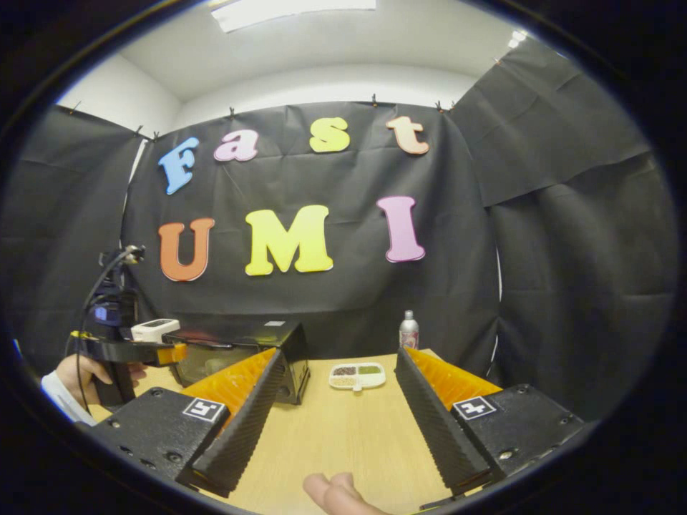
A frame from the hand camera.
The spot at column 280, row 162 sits 95.6 cm from the camera.
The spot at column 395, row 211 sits 93.4 cm from the camera.
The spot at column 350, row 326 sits 86.9 cm from the camera.
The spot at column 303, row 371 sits 54.4 cm from the camera.
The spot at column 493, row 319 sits 86.3 cm from the camera.
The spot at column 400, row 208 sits 93.6 cm from the camera.
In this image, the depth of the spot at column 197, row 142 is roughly 91.0 cm.
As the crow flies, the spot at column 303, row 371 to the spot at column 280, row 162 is 96.1 cm.
